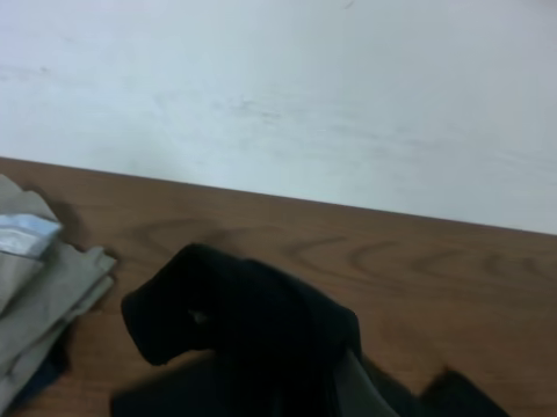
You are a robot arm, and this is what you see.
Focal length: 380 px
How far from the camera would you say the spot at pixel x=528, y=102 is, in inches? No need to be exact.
19 in

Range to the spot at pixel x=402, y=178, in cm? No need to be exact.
57 cm

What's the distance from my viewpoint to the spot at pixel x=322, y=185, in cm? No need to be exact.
58 cm

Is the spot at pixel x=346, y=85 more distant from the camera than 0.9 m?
No

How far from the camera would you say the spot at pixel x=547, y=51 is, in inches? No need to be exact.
17 in

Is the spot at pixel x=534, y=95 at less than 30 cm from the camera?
No

